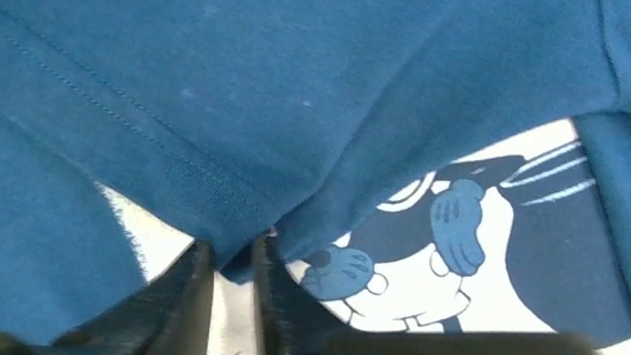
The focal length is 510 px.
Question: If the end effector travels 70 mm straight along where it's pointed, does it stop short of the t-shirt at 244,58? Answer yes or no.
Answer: No.

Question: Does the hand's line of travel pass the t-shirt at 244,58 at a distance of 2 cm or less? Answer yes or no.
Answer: No.

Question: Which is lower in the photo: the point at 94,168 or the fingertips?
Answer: The fingertips.

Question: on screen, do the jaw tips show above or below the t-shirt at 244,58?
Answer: Below.

